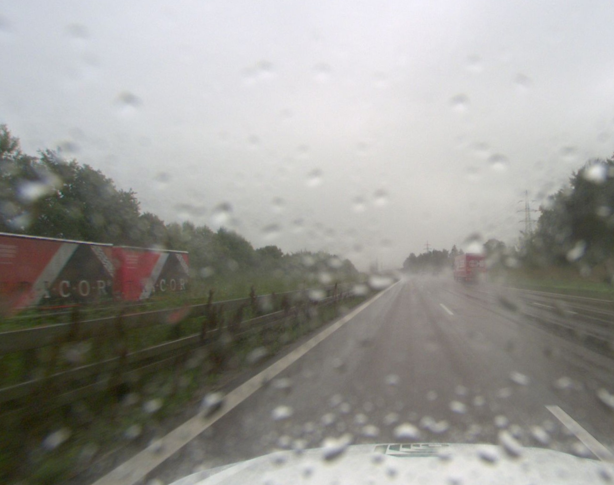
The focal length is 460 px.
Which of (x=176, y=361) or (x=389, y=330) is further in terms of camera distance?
(x=389, y=330)

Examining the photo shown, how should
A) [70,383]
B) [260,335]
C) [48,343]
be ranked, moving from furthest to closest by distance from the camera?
[260,335] → [48,343] → [70,383]

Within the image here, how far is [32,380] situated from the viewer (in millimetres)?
5189

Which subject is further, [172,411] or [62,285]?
[62,285]

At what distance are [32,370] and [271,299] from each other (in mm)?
6420

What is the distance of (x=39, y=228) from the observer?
4444 cm

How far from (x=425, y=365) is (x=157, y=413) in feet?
13.4

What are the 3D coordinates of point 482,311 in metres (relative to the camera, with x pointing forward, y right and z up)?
(52.31, 21.45, -8.22)

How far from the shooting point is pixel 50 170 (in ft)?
156

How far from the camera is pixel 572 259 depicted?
47.6 meters

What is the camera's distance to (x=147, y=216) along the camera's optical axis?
64498 mm

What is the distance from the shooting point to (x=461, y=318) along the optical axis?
52.9m

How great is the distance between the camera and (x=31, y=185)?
46874 millimetres

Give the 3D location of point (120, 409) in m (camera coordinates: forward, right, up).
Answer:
(5.52, -1.96, -1.83)

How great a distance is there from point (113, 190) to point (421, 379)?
171ft

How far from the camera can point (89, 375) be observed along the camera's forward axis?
4.98 metres

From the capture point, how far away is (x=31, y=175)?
4765cm

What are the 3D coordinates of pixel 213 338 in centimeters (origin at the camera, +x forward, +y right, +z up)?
(764, -137, -151)

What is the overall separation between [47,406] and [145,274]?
2802 centimetres

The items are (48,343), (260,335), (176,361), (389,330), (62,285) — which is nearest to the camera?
(48,343)

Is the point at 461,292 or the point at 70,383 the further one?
the point at 461,292

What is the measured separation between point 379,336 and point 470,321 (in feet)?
150

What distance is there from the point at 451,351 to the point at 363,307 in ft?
42.3
